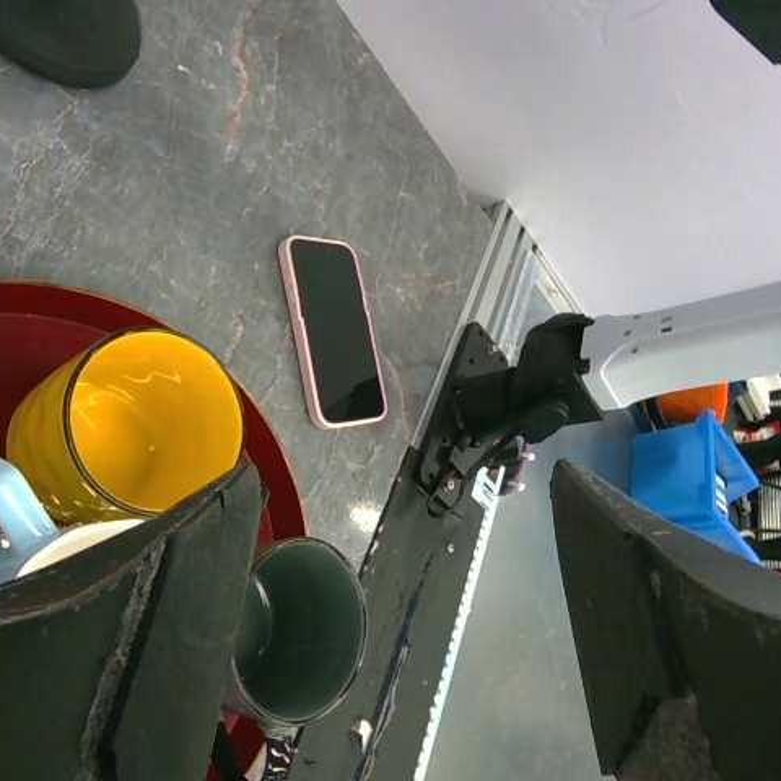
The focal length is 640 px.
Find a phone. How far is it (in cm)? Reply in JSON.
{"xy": [342, 378], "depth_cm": 49.7}
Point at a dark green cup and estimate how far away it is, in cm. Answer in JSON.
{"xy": [301, 625], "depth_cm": 37.9}
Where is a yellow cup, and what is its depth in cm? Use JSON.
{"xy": [132, 427], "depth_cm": 35.7}
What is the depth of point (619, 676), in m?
0.101
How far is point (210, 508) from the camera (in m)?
0.114
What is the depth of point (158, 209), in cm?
41.6
